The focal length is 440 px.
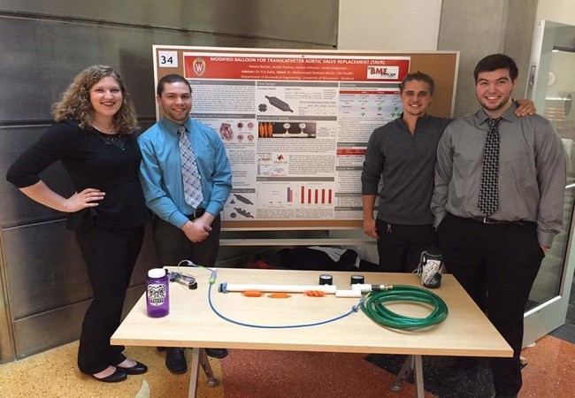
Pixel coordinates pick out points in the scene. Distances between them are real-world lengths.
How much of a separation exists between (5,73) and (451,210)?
7.75 feet

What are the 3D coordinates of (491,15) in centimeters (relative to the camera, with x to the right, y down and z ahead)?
(119, -107, 255)

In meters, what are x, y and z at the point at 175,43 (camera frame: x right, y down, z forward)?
(-0.73, -1.01, 2.84)

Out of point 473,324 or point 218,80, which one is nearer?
point 473,324

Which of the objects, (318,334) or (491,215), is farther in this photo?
(491,215)

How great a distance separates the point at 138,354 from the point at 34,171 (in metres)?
1.28

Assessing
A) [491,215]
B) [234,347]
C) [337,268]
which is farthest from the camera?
[337,268]

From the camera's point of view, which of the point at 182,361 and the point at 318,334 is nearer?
the point at 318,334

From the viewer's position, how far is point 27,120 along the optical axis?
7.70ft

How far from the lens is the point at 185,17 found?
9.37 ft

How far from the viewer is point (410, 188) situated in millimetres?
2342

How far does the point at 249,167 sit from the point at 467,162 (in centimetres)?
127

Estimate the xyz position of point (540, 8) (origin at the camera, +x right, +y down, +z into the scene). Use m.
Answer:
(1.46, -1.10, 2.53)

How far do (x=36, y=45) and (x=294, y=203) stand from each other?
66.0 inches

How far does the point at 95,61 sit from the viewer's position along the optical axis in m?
2.52

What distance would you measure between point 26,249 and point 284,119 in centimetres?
165

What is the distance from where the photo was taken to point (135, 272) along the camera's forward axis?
2.93 metres

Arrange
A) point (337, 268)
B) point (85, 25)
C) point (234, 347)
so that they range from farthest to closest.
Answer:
point (337, 268) → point (85, 25) → point (234, 347)

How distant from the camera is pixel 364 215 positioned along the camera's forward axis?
8.65ft

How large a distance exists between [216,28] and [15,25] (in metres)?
1.23

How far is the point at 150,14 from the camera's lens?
2.70 metres

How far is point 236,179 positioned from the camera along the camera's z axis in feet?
8.99

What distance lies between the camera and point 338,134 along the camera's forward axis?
2.71 m
